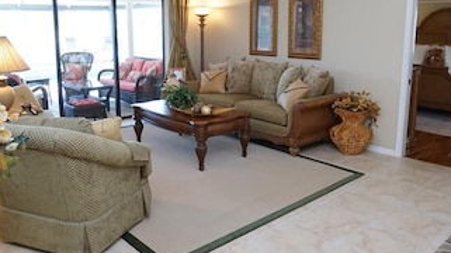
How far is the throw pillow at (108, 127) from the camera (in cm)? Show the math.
Edge pixels: (92, 128), (121, 128)
True span ~ 20.0 cm
Span in pixels = 121 - 92 = 29 px
Focal length ~ 410 px
Distance = focal length * true span / span in pixels = 410 * 20.0 / 29 = 282.8 cm
